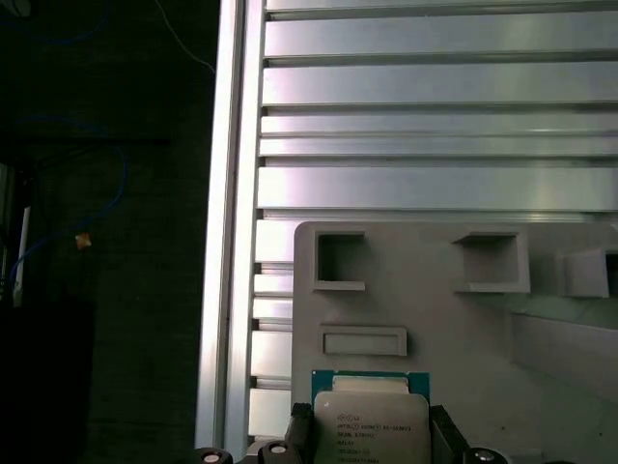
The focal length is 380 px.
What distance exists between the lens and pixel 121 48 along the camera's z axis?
4.058ft

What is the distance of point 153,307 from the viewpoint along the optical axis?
3.671 feet

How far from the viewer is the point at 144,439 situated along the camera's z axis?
106.9cm

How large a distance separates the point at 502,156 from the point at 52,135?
1.38 m

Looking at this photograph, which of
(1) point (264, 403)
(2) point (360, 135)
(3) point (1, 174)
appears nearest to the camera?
(1) point (264, 403)

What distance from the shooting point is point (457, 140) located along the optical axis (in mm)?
276

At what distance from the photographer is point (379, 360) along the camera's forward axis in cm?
25.2

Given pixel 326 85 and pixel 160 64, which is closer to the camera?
pixel 326 85

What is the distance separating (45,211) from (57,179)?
10.6 centimetres

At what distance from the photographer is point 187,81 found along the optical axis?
1201mm

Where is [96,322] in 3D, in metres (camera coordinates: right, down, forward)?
(-0.635, 0.255, 1.127)

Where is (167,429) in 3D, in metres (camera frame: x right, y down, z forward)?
(-0.400, 0.544, 1.066)

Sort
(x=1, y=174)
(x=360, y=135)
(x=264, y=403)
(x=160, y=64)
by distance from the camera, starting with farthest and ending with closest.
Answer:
(x=160, y=64) > (x=1, y=174) > (x=360, y=135) > (x=264, y=403)

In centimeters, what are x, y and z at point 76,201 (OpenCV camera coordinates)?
(-72.6, -10.9, 118.1)

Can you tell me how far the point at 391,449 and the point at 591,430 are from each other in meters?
0.20

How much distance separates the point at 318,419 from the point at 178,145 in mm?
1177

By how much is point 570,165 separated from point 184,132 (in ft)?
3.64

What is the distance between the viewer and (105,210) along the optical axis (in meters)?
1.17

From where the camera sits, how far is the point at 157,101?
1201mm

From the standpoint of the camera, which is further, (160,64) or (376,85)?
(160,64)

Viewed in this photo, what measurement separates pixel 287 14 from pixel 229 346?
26.1 centimetres

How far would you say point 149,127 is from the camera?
1.19 meters

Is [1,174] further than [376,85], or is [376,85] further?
[1,174]
